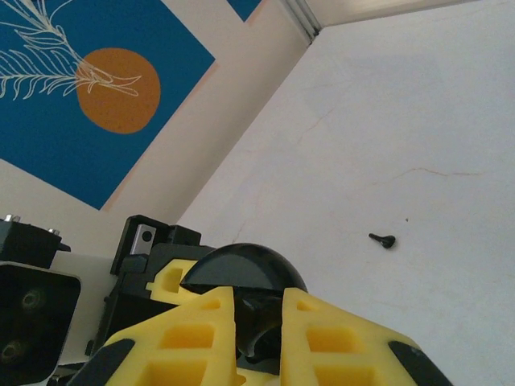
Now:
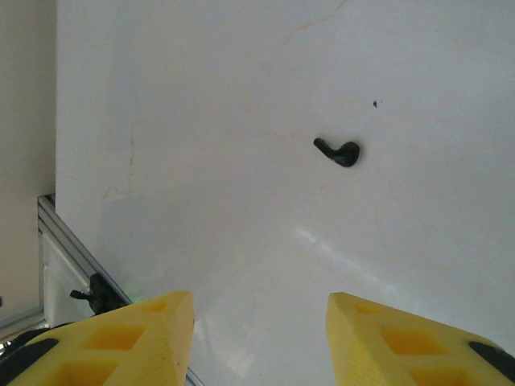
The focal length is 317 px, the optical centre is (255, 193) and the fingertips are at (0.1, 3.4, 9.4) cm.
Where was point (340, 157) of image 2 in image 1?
[384, 240]
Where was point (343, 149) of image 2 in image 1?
[386, 237]
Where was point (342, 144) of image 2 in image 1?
[386, 235]
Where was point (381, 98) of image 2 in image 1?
[410, 217]
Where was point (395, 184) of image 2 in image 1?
[413, 260]
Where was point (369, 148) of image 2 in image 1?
[400, 241]
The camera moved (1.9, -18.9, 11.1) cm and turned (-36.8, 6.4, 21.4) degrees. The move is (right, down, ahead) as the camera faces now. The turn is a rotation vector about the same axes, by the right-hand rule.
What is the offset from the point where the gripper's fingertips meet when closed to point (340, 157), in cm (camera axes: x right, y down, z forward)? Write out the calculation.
Match in image 1: (384, 240)
Lens distortion: small
Corrected for the turn = (384, 240) rotated by (36.8, -6.4, -21.4) degrees = (329, -25)
Disparity in y = -25 - 157 = -182 px
Pixels from centre = -25 - 193 = -218 px
Depth = (focal length * move down - pixels from centre * move ahead) / disparity = (317 * (-18.9) - (-218) * 11.1) / (-182) = (-5991.3 - (-2419.8)) / (-182) = -3571.5 / (-182) = 19.6 cm
Right of the camera = (x - centre x) * depth / focal length = (340 - 255) * 19.6 / 317 = 5.3 cm
Down from the camera = (y - centre y) * depth / focal length = (157 - 193) * 19.6 / 317 = -2.2 cm
From the fingertips = (right, down, depth) - fingertips = (5.3, -2.2, 19.6) - (0.1, 3.4, 9.4) = (5.2, -5.6, 10.2) cm
Is that point where the fingertips would close? no
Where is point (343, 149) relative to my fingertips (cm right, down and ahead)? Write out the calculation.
Match in image 1: (386, 237)
Lens distortion: small
Corrected for the turn = (386, 237) rotated by (36.8, -6.4, -21.4) degrees = (331, -30)
Disparity in y = -30 - 149 = -179 px
Pixels from centre = -30 - 193 = -223 px
Depth = (focal length * move down - pixels from centre * move ahead) / disparity = (317 * (-18.9) - (-223) * 11.1) / (-179) = (-5991.3 - (-2475.3)) / (-179) = -3516 / (-179) = 19.6 cm
Right of the camera = (x - centre x) * depth / focal length = (343 - 255) * 19.6 / 317 = 5.4 cm
Down from the camera = (y - centre y) * depth / focal length = (149 - 193) * 19.6 / 317 = -2.7 cm
From the fingertips = (right, down, depth) - fingertips = (5.4, -2.7, 19.6) - (0.1, 3.4, 9.4) = (5.3, -6.1, 10.2) cm
Is that point where the fingertips would close? no
